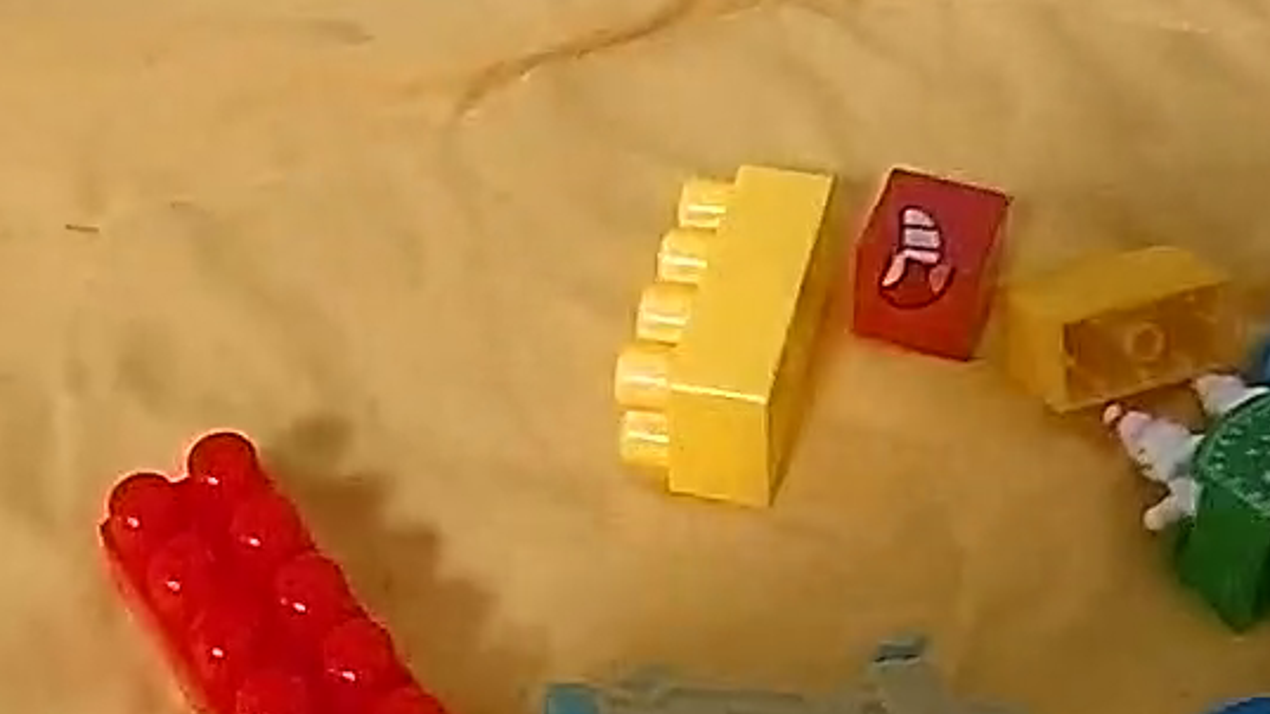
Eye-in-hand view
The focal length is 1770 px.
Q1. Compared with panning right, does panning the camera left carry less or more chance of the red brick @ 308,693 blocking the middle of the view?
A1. more

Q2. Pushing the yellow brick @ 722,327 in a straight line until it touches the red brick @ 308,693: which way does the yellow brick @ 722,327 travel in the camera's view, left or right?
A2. left

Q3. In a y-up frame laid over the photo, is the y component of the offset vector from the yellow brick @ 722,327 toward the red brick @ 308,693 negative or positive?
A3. negative

